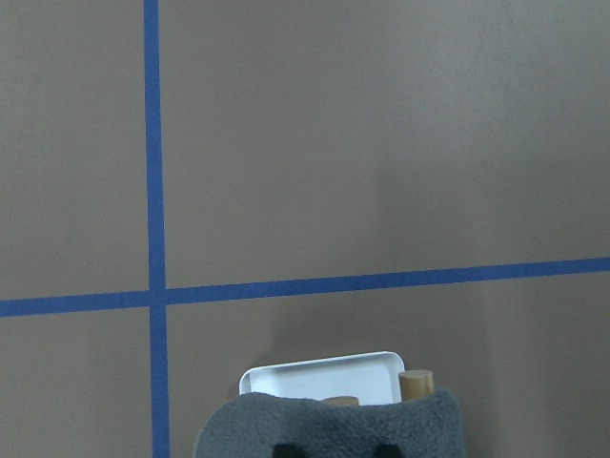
Estimate how far from the lens the point at (485, 296) is. (in centimetres) Spell it out. Answer: thirty-one centimetres
Which one's further back, the point at (376, 21) or the point at (51, 264)? Answer: the point at (376, 21)
What's the distance to the point at (272, 231) from the camera position? (in centimetres) Spell it out. Answer: thirty centimetres
Please compute the straight-line distance between the point at (51, 264) and the point at (82, 42). (in centimetres) Spell it out. Answer: fifteen centimetres
Please report the distance between the lens and the point at (193, 324). (in centimetres) Spell it out. Answer: twenty-eight centimetres
Estimate the distance from the camera to the point at (82, 42). (in centimetres) Spell it out. Answer: thirty centimetres
depth from camera for the point at (66, 49)
(in centimetres) Spell it out. Answer: thirty centimetres
